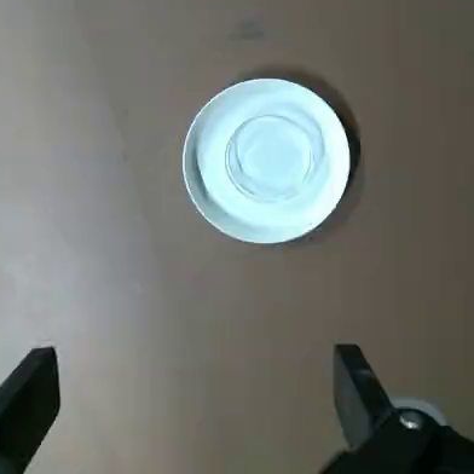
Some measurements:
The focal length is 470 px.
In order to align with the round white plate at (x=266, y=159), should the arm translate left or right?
right

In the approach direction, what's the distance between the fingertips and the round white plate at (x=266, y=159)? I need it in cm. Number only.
38.9

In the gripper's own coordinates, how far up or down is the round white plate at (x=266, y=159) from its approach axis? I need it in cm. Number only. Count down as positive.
-4.1

